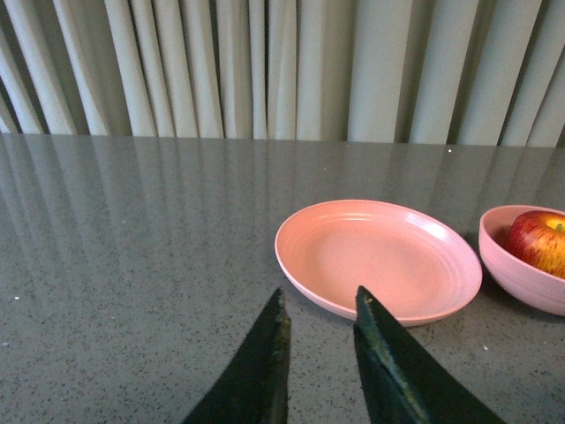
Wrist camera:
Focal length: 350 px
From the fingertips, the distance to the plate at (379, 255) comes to 11.4 inches.
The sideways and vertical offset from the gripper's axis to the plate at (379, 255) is 3.7 inches to the right and 6.0 inches down.
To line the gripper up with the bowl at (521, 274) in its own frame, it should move 7.2 inches to the right and 4.4 inches down.
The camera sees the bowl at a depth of 11.1 inches.
